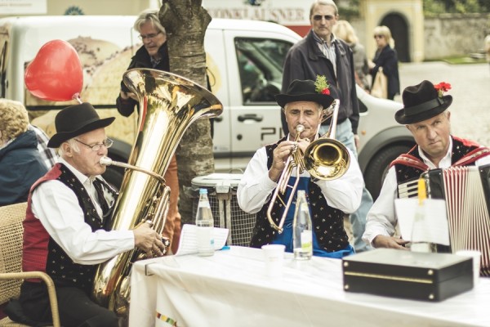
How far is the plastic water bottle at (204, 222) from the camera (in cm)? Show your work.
Opposite edges: (202, 188), (206, 256)
Physical span ≈ 31.7 cm
Apparent span = √((206 − 202)² + (256 − 188)²) = 68 px
Focal length ≈ 1330 px
Depth = focal length × physical span ÷ apparent span = 1330 × 31.7 ÷ 68 = 620.0 cm
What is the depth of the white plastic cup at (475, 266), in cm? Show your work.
Opposite edges: (456, 251), (476, 286)
Physical span ≈ 14.9 cm
Apparent span = √((476 − 456)² + (286 − 251)²) = 40 px
Depth = focal length × physical span ÷ apparent span = 1330 × 14.9 ÷ 40 = 495.4 cm
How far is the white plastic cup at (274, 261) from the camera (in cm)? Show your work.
Opposite edges: (273, 244), (273, 277)
Physical span ≈ 13.6 cm
Apparent span = 277 − 244 = 33 px
Depth = focal length × physical span ÷ apparent span = 1330 × 13.6 ÷ 33 = 548.1 cm
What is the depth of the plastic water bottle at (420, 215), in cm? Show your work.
Opposite edges: (421, 178), (421, 252)
Physical span ≈ 28.3 cm
Apparent span = 252 − 178 = 74 px
Depth = focal length × physical span ÷ apparent span = 1330 × 28.3 ÷ 74 = 508.6 cm
